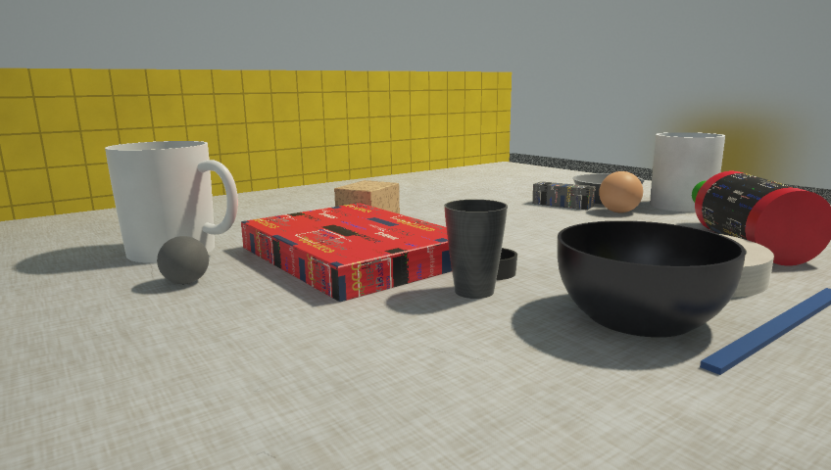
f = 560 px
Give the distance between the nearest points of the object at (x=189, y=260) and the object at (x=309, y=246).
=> Approximately 6cm
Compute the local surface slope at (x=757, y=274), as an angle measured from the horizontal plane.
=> Approximately 90°
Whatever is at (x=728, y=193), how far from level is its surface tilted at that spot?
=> Approximately 54°
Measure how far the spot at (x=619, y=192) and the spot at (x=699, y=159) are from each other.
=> Approximately 11cm
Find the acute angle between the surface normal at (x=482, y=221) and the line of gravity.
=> Approximately 85°
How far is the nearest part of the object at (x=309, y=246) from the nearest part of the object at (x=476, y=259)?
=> Approximately 3cm
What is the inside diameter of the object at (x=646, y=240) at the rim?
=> Approximately 11cm
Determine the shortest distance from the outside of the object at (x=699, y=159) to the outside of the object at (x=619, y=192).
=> Approximately 4cm
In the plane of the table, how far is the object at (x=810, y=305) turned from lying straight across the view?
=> Approximately 37°
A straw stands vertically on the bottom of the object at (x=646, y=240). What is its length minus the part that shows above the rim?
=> Approximately 5cm
